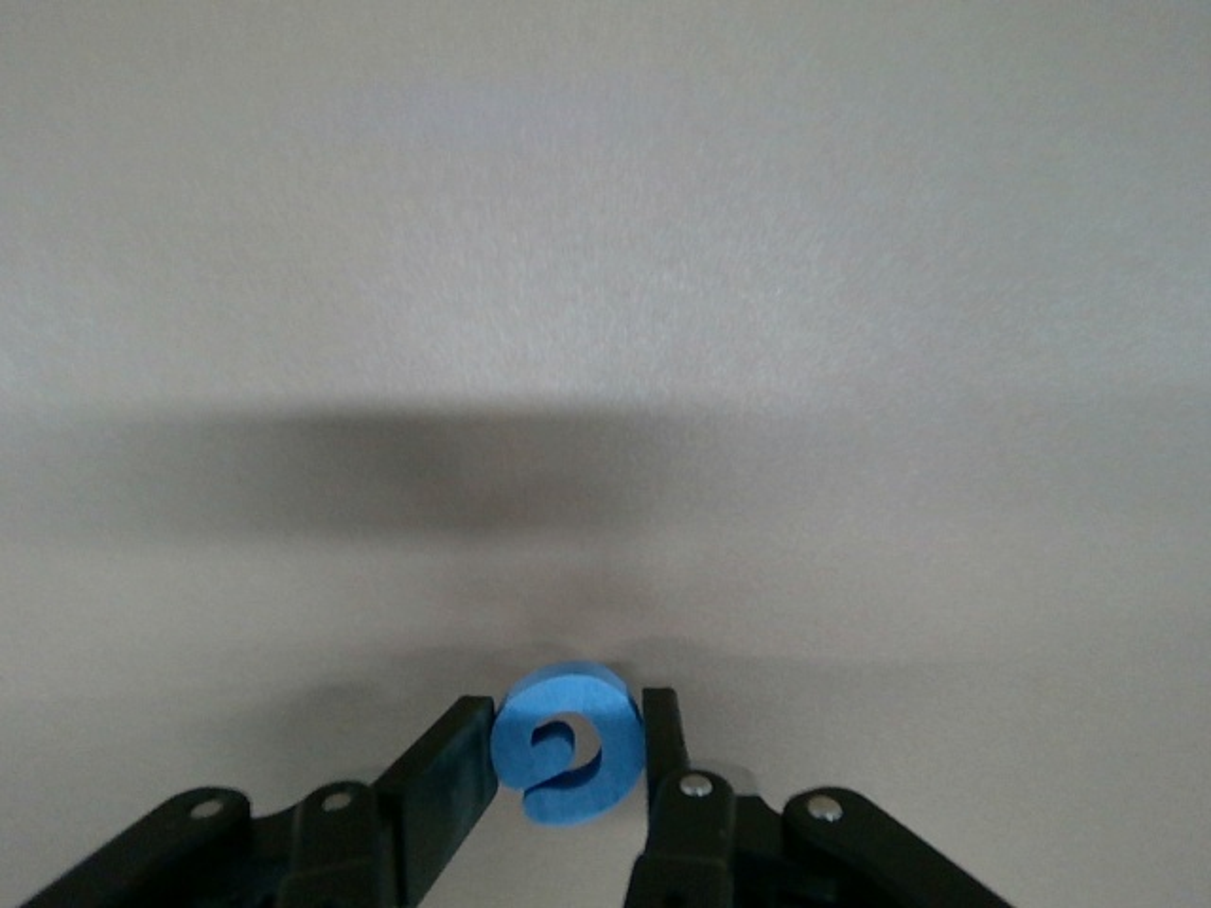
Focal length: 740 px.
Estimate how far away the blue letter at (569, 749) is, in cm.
16.0
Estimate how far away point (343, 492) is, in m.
0.162
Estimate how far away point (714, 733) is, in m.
0.172
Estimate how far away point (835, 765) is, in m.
0.175
